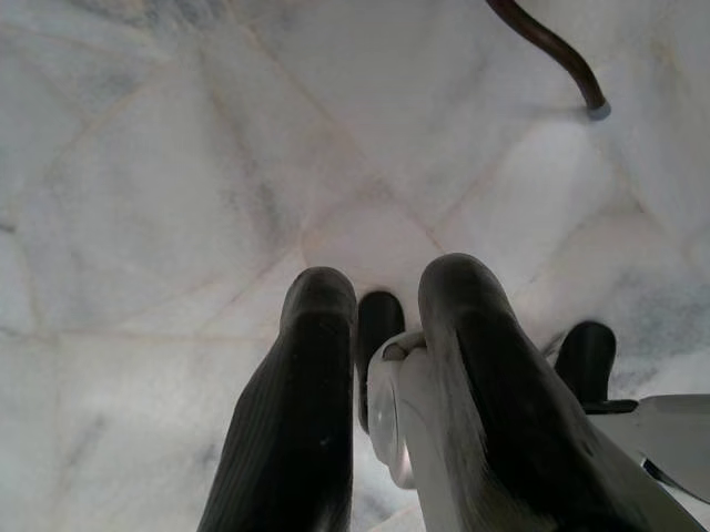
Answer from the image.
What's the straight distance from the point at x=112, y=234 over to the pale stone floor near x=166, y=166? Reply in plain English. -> Looks like 120 mm.
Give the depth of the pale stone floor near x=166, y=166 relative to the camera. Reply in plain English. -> 631 mm, roughly.
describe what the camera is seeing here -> A pale, veined marble-like floor seen from above, with dark rounded gripper fingers and some light grey mechanical parts at the bottom and a curved rod at the top right.
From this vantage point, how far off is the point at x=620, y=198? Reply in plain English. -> Approximately 640 mm.
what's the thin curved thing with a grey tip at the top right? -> It looks like a curved leg or rod with a grey cap on its end, resting on the floor.
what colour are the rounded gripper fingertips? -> They're black.
